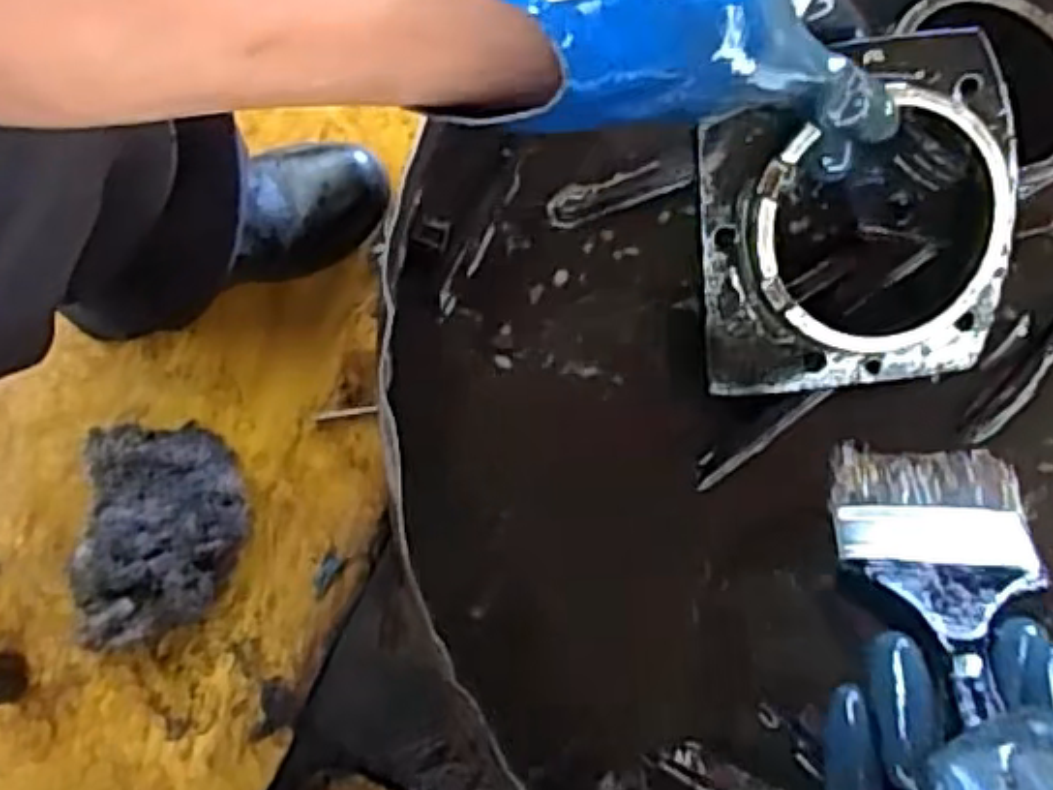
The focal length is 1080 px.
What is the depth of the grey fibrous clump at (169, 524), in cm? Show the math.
Opposite edges: (138, 423), (138, 647)
Real span ≈ 17.2 cm
Apparent span = 647 − 423 = 224 px
Distance from the camera = focal length × real span / apparent span = 1080 × 17.2 / 224 = 82.9 cm
